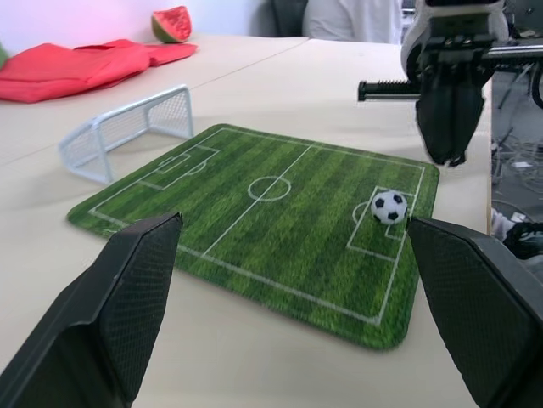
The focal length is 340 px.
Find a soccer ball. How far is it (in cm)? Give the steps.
Pixel: (389, 206)
Endpoints: (371, 207), (406, 207)
Apparent size = 406 − 371 = 35 px
Physical size ≈ 2.1 cm
Depth = focal length × physical size / apparent size = 340 × 2.1 / 35 = 20.4 cm
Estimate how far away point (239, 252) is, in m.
0.20
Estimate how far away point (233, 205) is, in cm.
23.9
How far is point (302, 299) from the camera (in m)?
0.16
